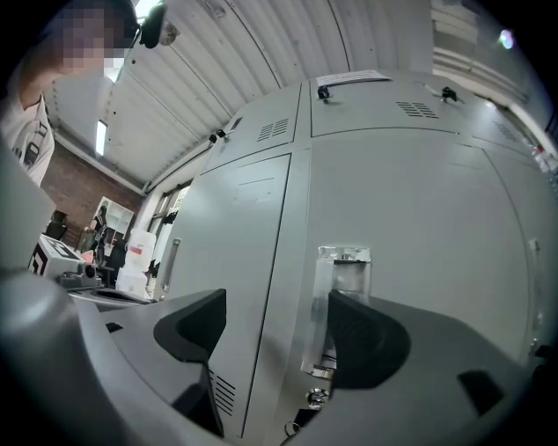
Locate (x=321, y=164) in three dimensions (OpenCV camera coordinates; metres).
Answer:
(0.053, -0.074, 0.154)

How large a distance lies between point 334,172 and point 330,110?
17.3 centimetres

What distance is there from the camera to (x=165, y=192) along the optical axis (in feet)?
8.670

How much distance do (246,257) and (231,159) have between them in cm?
22.1

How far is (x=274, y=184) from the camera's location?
17.2cm

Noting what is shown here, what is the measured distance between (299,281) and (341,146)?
0.565ft

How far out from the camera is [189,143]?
1713 millimetres

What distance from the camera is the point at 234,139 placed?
0.309 m

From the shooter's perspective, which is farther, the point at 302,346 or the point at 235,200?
the point at 235,200

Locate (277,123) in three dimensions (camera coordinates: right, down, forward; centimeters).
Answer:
(-0.2, -21.7, 25.1)

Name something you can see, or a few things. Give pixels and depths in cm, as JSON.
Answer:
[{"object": "handle", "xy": [341, 280], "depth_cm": 10.0}]

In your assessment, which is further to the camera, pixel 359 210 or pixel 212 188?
pixel 212 188

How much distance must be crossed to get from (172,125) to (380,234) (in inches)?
99.55

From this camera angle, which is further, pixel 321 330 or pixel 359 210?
pixel 359 210

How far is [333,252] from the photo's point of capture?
10.8cm

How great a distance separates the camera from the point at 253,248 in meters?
0.143

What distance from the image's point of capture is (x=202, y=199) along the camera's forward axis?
9.42 inches

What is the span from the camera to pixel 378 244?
0.095 metres
